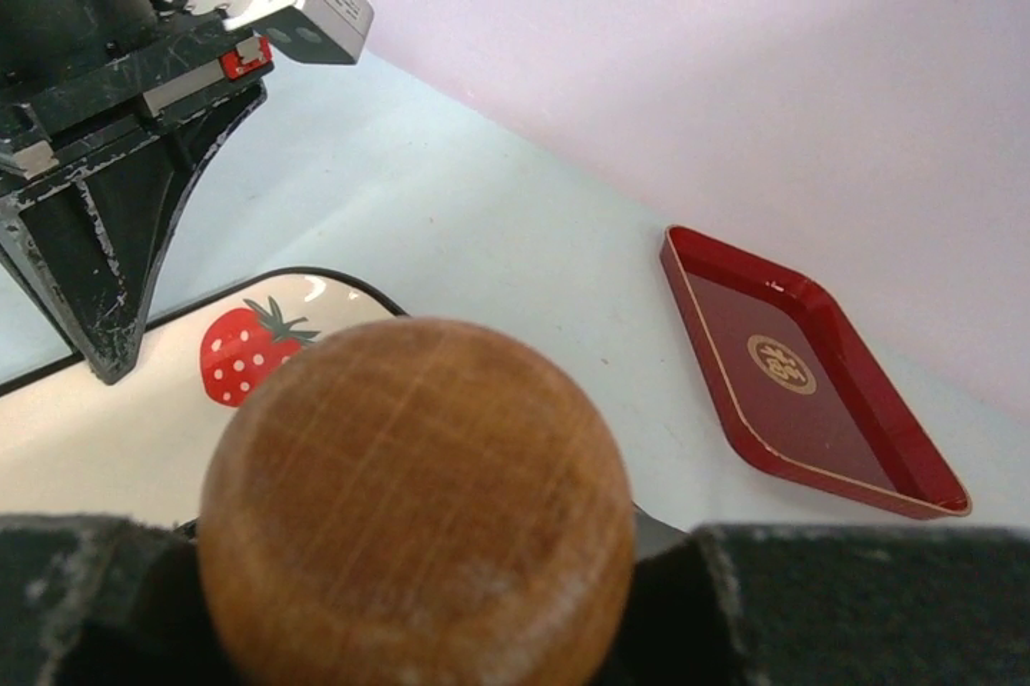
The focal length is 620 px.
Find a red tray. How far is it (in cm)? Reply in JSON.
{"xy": [820, 422], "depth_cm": 40.5}
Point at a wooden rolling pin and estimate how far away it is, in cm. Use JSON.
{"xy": [415, 510], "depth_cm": 5.7}
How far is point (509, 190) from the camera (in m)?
0.483
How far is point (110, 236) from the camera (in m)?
0.203
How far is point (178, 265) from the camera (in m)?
0.300
